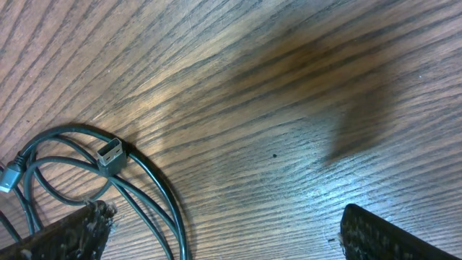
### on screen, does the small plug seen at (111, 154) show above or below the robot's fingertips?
The small plug seen at (111, 154) appears above the robot's fingertips in the image.

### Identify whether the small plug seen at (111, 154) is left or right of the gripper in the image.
Left, judging by the image.

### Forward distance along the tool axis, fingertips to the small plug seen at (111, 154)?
Something like 38 mm.

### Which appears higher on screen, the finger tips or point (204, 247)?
The finger tips are higher in the picture.

